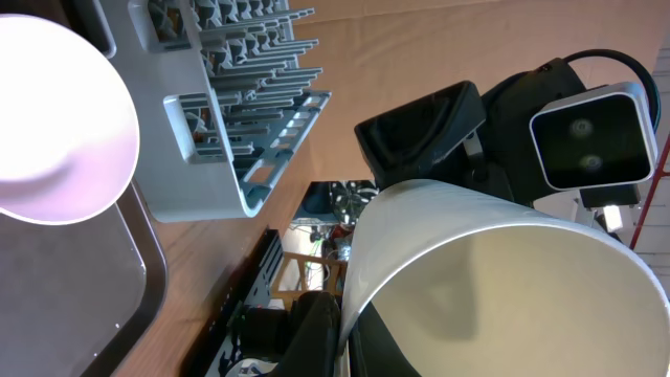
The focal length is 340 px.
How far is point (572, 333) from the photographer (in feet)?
0.367

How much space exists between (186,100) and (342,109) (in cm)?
62.0

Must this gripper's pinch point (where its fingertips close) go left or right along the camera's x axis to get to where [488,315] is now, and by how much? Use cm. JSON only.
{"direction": "right", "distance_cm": 6.2}

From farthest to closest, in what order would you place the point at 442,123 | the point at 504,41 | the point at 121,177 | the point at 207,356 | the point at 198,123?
the point at 504,41, the point at 207,356, the point at 198,123, the point at 121,177, the point at 442,123

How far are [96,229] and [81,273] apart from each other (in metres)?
0.036

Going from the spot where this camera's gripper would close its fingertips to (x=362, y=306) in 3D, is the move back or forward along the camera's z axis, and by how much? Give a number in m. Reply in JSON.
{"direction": "back", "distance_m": 0.020}

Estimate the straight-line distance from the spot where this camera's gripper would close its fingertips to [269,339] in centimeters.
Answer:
37.8

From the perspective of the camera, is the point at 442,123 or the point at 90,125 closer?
the point at 442,123

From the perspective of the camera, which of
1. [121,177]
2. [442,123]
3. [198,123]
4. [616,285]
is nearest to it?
[616,285]

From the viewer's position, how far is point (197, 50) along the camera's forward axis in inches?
10.04

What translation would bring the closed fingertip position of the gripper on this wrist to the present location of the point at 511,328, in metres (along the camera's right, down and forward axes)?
(0.067, 0.019, 0.033)

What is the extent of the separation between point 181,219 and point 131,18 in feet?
0.608

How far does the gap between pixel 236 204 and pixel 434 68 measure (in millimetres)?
655

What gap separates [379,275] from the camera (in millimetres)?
77

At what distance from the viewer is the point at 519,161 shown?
190 millimetres

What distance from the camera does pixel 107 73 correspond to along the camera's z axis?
0.236 m

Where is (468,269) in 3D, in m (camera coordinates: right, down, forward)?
(0.055, 0.034, 0.144)

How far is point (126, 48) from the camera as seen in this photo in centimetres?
25.9

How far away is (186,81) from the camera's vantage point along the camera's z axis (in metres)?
0.268

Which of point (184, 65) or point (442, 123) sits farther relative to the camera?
point (184, 65)

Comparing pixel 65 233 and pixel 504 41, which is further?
pixel 504 41

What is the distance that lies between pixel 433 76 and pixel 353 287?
81.6 cm

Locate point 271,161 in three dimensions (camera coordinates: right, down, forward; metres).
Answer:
(-0.087, -0.036, 0.449)

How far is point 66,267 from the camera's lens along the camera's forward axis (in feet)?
0.827

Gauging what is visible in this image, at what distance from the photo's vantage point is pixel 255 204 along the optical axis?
1.152 ft

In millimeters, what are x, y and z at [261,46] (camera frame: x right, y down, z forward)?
(-116, -216, 514)

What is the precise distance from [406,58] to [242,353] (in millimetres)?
700
